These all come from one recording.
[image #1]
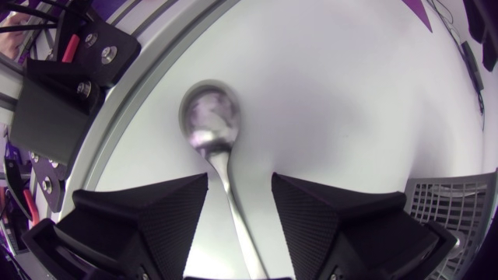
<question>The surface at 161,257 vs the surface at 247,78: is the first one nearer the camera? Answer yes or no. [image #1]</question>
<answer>Yes.</answer>
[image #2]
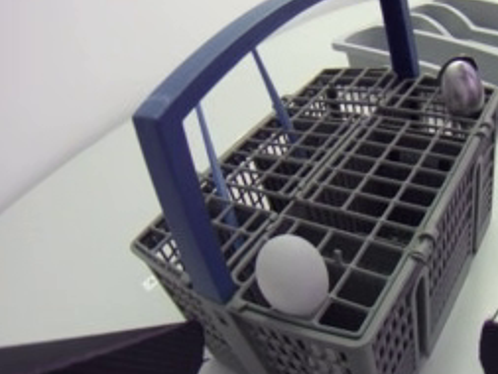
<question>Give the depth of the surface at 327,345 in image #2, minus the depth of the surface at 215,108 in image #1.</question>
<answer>3.1 cm.</answer>
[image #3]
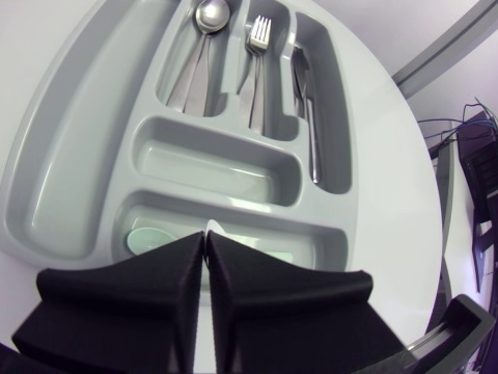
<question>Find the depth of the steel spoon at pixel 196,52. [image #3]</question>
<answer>About 22.4 cm.</answer>
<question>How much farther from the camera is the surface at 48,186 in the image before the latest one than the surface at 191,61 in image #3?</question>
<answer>42.2 cm.</answer>
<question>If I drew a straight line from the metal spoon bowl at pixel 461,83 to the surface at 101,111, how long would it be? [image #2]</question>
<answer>About 60.3 cm.</answer>
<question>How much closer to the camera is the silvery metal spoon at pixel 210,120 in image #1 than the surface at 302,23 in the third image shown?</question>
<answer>14.5 cm.</answer>
